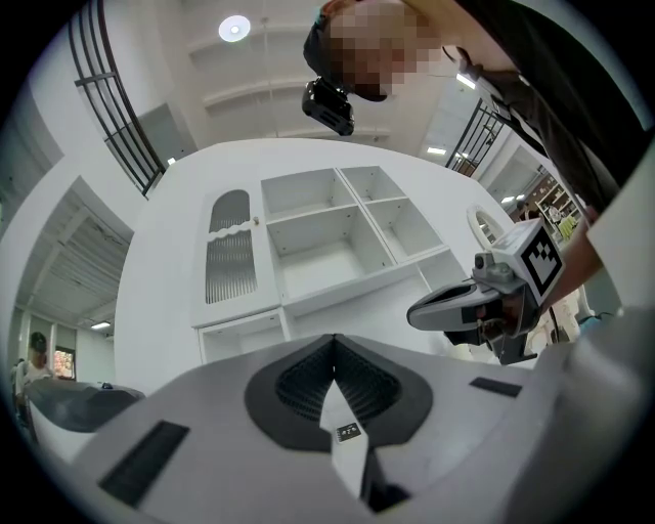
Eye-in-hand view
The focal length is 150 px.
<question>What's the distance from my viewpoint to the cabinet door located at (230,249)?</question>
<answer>19 in</answer>
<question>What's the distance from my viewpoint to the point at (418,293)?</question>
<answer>29 in</answer>
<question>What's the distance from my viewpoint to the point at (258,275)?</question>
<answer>18 in</answer>
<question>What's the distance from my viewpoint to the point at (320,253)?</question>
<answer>31 in</answer>
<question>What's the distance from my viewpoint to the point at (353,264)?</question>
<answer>31 in</answer>
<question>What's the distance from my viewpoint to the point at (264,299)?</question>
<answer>17 in</answer>
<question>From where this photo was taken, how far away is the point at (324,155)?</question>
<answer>51 in</answer>
